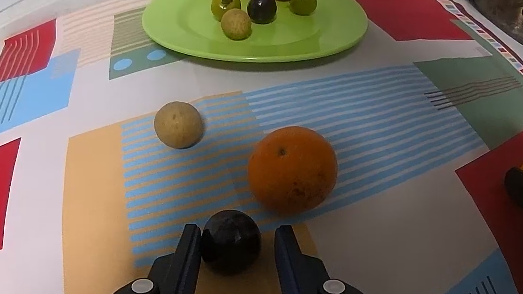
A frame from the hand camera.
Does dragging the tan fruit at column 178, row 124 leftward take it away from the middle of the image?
Yes
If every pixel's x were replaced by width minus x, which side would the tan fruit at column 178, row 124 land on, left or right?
Right
